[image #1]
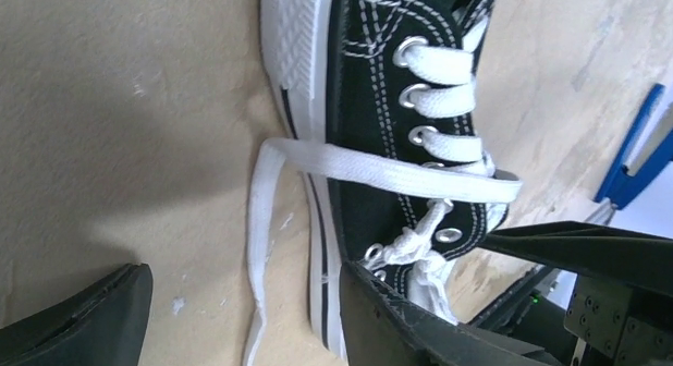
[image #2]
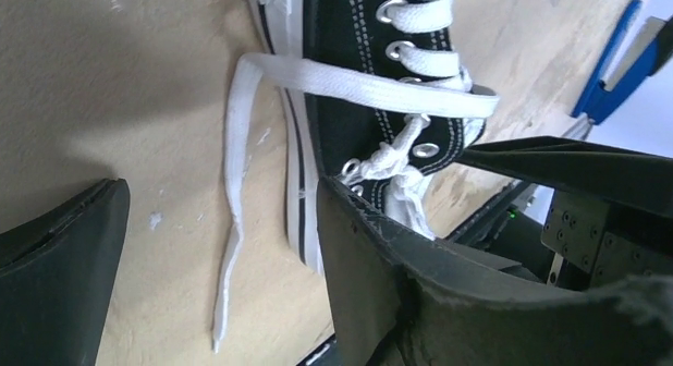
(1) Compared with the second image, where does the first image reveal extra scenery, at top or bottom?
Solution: Top.
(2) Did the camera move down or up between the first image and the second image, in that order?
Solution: Down.
